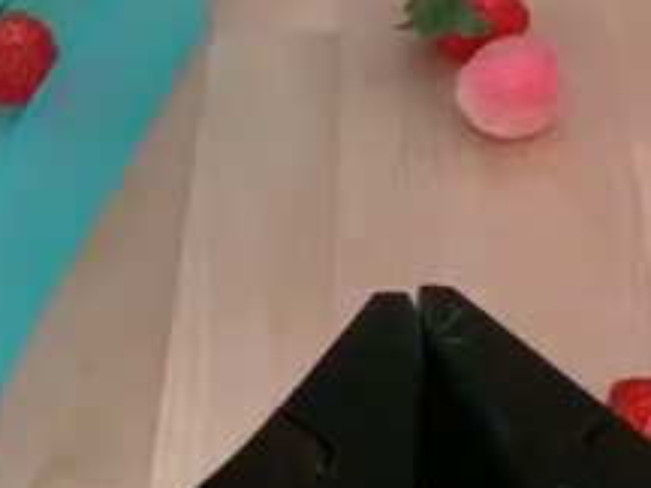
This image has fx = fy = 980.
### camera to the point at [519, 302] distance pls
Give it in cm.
28.6 centimetres

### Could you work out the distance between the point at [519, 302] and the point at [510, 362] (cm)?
20.6 centimetres

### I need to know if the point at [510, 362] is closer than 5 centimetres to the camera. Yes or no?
No

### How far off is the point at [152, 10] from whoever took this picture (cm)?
30.1 centimetres

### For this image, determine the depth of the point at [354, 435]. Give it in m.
0.071 metres

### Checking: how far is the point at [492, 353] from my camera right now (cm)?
8.5 centimetres

